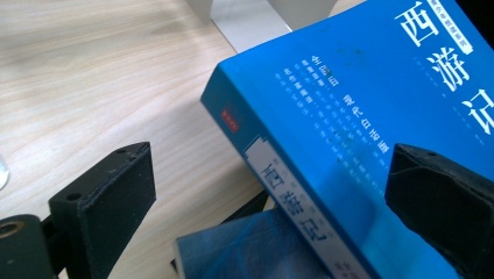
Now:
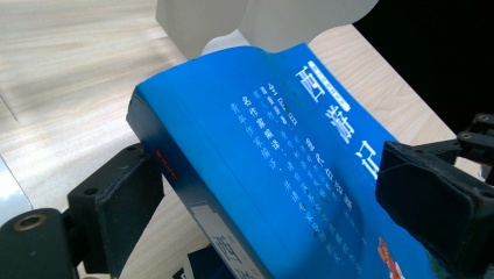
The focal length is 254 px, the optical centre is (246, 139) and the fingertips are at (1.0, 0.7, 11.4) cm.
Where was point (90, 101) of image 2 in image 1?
[83, 58]
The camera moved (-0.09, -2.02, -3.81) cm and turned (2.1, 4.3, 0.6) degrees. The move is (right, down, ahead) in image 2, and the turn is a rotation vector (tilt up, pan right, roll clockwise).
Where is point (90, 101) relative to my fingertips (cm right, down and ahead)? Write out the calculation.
Match in image 1: (83, 58)
Lens distortion: small
With the camera's turn undone = (83, 58) rotated by (-2.1, -4.3, -0.6) degrees = (56, 66)
Parallax in y = 66 - 101 = -35 px
Pixels from centre = 66 - 139 = -73 px
Depth = (focal length · move down - pixels from centre · move ahead) / parallax = (254 · (-2.02) - (-73) · (-3.81)) / (-35) = (-513.08 - 278.13) / (-35) = -791.21 / (-35) = 22.6 cm
Right of the camera ≈ -14.1 cm
Down from the camera ≈ -3.4 cm
From the fingertips = (right, down, depth) - fingertips = (-14.1, -3.4, 22.6) - (1.0, 0.7, 11.4) = (-15.1, -4.1, 11.2) cm
Between the fingers? no
